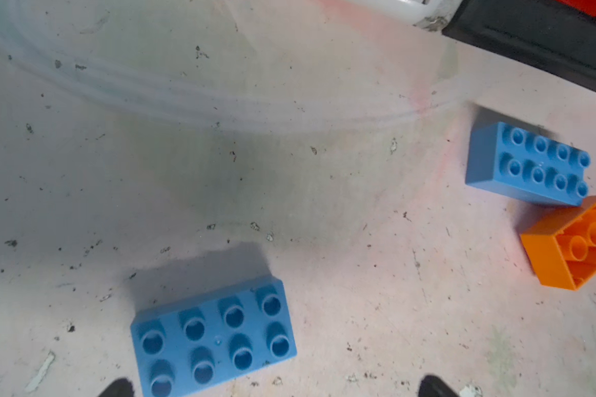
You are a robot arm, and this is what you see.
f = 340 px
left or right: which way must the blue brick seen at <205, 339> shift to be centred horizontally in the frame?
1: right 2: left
1: right
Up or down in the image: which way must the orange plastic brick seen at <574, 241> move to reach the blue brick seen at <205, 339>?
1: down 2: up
1: down
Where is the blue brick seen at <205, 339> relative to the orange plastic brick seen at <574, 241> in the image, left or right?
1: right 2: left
2: left
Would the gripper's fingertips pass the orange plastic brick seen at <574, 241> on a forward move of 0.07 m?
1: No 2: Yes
1: No
